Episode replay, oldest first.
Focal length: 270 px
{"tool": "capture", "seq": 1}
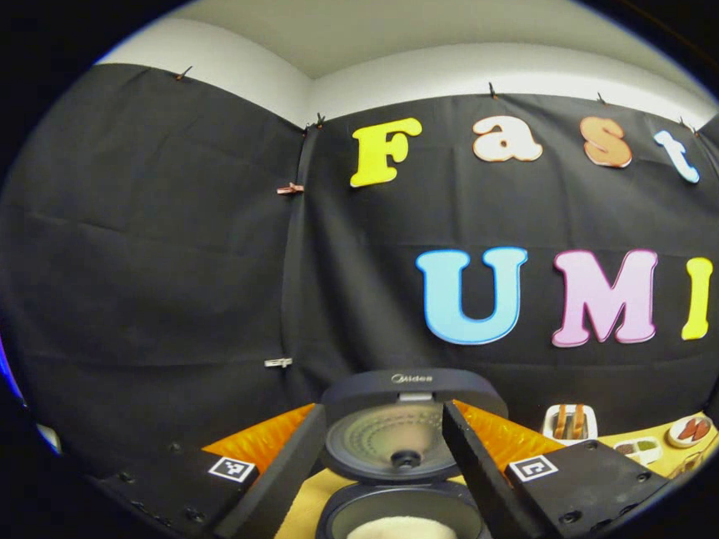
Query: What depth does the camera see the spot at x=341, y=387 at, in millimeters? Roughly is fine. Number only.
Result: 234
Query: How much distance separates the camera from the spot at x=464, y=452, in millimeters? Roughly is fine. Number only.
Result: 86
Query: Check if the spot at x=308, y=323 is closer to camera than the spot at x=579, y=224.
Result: No.
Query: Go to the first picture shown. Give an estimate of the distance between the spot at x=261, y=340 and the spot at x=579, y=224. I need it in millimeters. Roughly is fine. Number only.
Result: 1066
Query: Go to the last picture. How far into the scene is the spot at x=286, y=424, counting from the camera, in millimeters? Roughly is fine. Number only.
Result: 112
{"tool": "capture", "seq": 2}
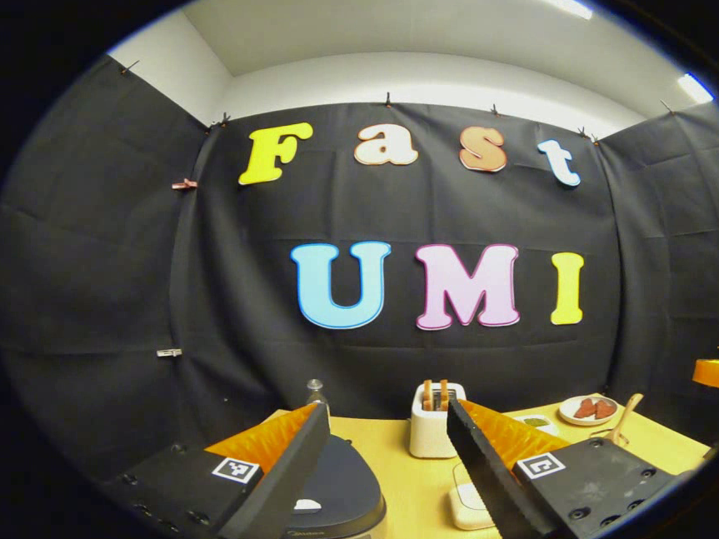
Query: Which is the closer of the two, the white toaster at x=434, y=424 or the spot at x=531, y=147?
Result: white toaster at x=434, y=424
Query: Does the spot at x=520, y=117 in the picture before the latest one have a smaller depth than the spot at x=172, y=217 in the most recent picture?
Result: Yes.
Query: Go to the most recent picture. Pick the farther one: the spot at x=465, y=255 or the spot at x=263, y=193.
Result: spot at x=263, y=193
